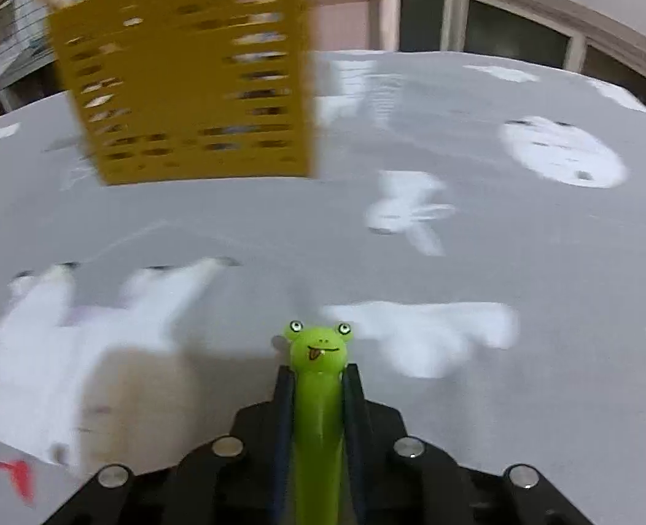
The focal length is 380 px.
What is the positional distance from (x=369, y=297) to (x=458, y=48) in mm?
1462

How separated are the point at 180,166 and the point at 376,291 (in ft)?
0.478

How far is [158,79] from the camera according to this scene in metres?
0.178

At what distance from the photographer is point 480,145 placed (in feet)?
0.780

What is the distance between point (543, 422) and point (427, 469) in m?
0.088

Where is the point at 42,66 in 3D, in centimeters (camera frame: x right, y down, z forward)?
(-69.7, -50.2, 65.7)

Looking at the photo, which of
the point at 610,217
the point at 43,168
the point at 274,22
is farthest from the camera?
the point at 43,168

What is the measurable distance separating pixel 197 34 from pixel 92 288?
14.2 cm

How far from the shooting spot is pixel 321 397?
108mm

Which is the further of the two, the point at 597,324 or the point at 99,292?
the point at 99,292

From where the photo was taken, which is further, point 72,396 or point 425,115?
point 425,115

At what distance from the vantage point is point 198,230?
0.643 feet

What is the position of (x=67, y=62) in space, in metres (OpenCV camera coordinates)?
(-0.150, -0.121, 0.163)

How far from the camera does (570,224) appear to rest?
0.621ft

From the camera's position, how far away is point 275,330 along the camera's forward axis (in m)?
0.155

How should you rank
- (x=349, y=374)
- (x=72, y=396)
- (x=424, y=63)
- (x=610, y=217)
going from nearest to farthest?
(x=349, y=374)
(x=72, y=396)
(x=610, y=217)
(x=424, y=63)

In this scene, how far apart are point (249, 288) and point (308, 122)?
9.7cm

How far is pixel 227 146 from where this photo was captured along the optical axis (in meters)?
0.211

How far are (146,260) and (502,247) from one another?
0.185 m

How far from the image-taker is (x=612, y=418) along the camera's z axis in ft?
0.382

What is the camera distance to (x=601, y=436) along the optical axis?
11.3cm

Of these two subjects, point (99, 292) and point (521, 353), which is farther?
point (99, 292)

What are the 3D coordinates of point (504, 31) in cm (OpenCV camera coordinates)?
(63.6, -81.4, 103.2)
